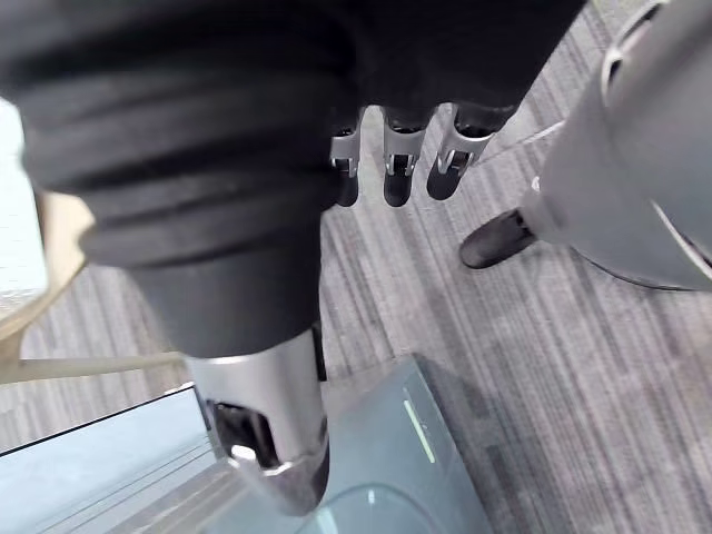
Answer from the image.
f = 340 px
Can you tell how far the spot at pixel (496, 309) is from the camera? 571 mm
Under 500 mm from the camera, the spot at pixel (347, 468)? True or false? true
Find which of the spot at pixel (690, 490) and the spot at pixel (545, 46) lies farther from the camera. the spot at pixel (690, 490)
